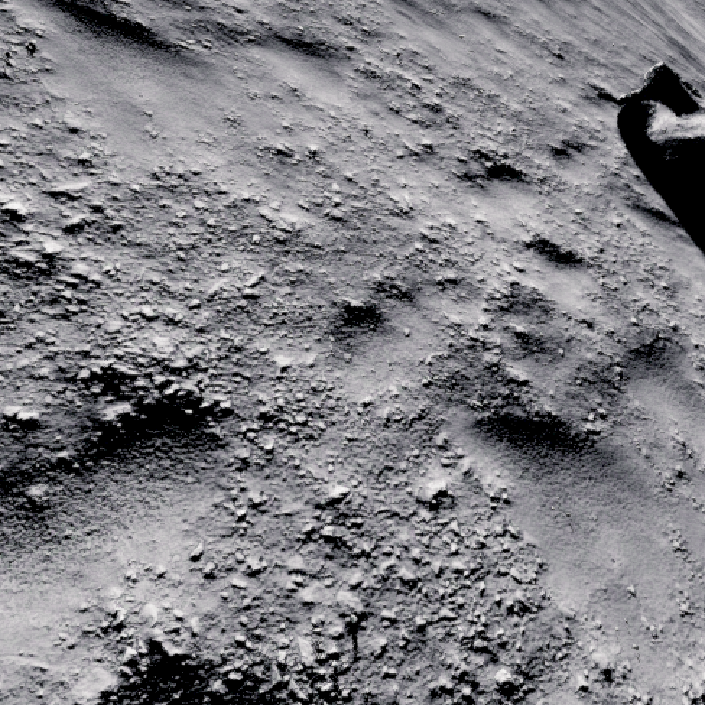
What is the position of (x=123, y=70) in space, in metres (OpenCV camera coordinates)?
(-1.57, -1.94, 3.07)

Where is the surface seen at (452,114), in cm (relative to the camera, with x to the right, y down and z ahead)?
(104, -248, 487)

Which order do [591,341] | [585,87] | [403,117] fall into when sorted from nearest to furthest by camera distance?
[591,341], [403,117], [585,87]

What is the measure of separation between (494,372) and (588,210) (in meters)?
2.90

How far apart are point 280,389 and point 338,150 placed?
2.22 meters

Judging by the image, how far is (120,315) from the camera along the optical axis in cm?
219

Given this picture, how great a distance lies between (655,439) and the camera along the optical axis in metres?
3.44

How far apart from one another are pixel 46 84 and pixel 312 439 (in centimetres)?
271

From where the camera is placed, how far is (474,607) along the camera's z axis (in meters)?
2.24

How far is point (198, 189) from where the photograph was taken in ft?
9.23

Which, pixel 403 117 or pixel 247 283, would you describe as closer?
pixel 247 283

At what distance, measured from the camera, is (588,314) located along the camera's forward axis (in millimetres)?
3895

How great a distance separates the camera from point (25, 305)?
2025mm

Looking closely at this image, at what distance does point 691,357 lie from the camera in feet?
13.8

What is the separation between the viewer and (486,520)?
2.51m

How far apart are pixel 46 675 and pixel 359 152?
3697 millimetres

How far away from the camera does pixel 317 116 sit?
3.79 meters

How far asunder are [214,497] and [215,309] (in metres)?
0.98

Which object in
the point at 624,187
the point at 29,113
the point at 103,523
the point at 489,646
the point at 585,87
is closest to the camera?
the point at 103,523

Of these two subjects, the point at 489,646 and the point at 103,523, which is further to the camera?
the point at 489,646

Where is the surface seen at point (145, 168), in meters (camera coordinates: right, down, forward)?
(-1.26, -1.12, 2.72)

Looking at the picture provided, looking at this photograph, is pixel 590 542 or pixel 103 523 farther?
pixel 590 542

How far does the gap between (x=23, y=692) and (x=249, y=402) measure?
1.30m
